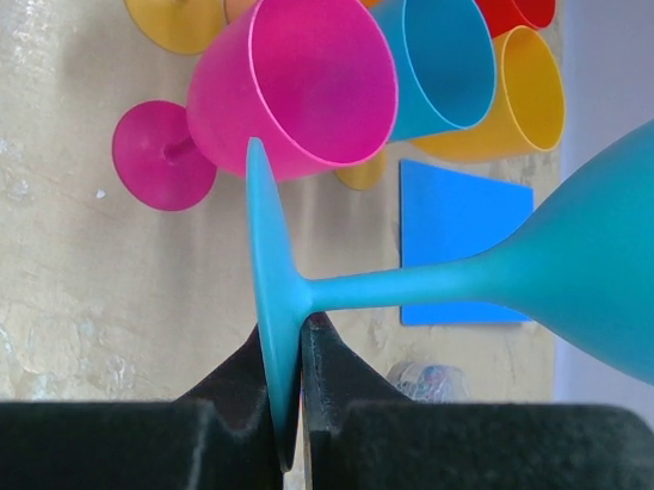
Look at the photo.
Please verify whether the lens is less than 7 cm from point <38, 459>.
Yep.

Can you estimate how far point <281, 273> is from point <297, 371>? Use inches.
0.8

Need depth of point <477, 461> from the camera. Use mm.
32

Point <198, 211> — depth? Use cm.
35.8

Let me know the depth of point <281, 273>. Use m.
0.104

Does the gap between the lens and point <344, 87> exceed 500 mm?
Nope.

